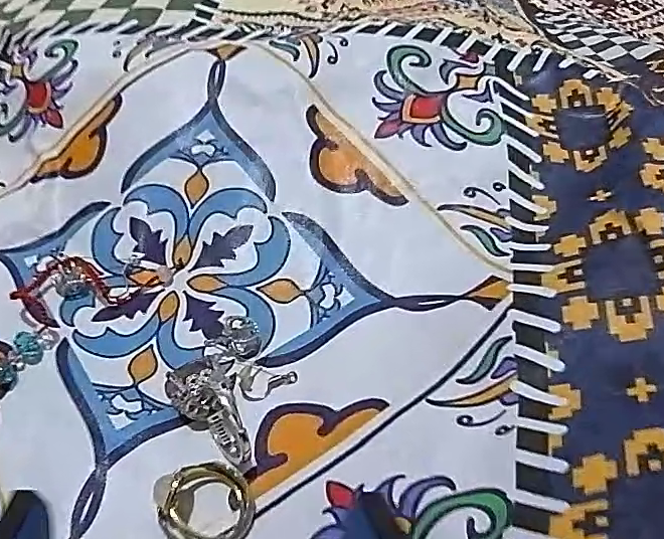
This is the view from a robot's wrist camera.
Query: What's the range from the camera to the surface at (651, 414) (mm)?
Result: 116 mm
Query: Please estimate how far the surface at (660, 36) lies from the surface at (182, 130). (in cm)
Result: 42.1 cm
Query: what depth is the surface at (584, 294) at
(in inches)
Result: 5.9 in
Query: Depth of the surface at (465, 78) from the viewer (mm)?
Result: 212 mm
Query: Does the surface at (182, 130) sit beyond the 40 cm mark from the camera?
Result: No
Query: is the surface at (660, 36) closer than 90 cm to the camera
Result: Yes
